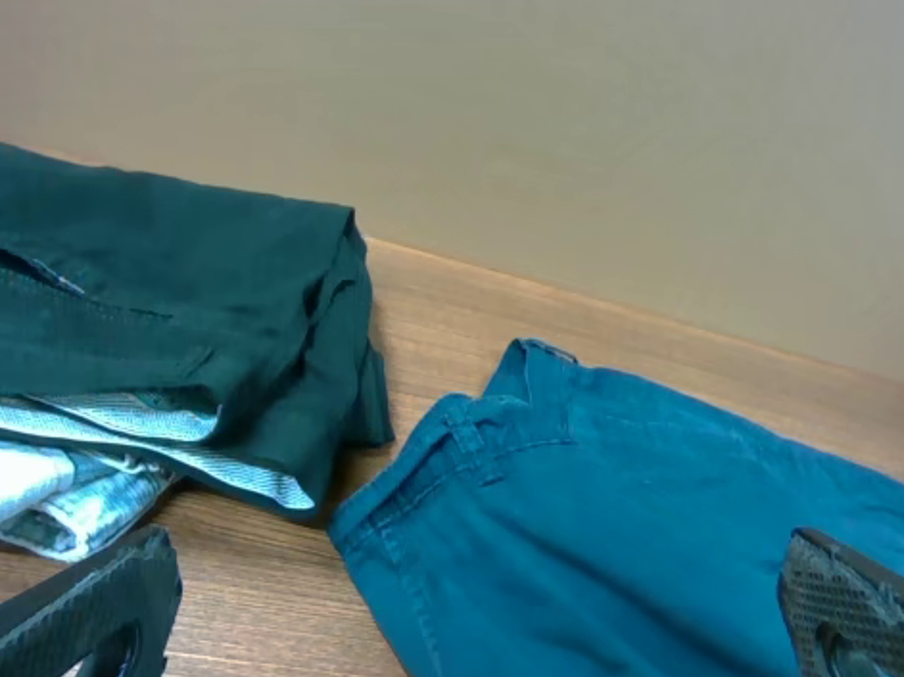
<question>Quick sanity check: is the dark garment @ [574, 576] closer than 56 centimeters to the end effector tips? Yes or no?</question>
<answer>Yes.</answer>
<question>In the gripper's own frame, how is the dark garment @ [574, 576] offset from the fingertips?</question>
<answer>4.7 centimeters to the right, 17.8 centimeters down, 16.2 centimeters forward.</answer>
